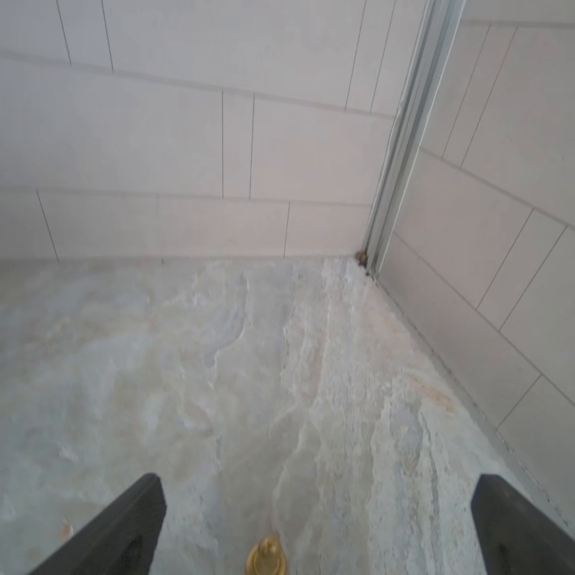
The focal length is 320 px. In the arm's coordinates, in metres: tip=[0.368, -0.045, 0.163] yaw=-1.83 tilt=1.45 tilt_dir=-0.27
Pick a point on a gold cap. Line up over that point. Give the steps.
Gold cap: at (266, 557)
Going straight down, the gripper lands: below the image
Gap right in the image ≈ -0.013 m
Gap up in the image ≈ 0.026 m
Image right, in the arm's axes = (cos(yaw), sin(yaw)) = (cos(-1.83), sin(-1.83)) = (-0.256, -0.967)
Image up, in the arm's axes = (-sin(yaw), cos(yaw)) = (0.967, -0.256)
Move = gap right × image right + gap up × image up = -0.013 × (-0.256, -0.967) + 0.026 × (0.967, -0.256) = (0.028, 0.006) m
Goal = tip + move = (0.368, -0.045) + (0.028, 0.006) = (0.396, -0.039) m
Distance to move = √(0.028² + 0.006²) = 0.029 m
Lined up to begin with (within 0.02 m)? 0.029 ≥ 0.02, so no
